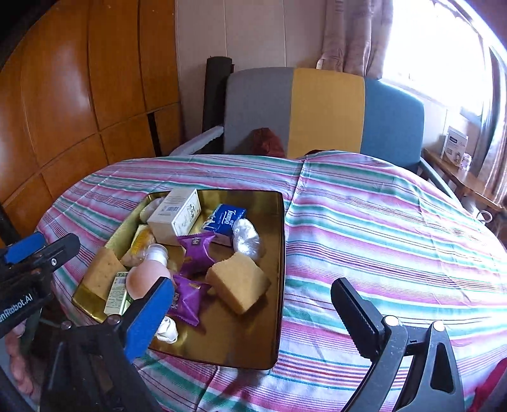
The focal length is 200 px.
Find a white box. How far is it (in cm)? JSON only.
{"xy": [175, 217], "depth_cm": 28.3}
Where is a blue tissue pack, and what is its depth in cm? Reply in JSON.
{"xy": [226, 222], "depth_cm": 30.8}
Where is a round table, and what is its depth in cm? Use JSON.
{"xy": [380, 228], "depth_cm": 33.7}
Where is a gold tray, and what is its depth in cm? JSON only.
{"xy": [281, 253], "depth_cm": 23.8}
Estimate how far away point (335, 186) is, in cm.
44.9
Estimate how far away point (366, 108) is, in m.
0.72
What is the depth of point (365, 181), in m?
0.44
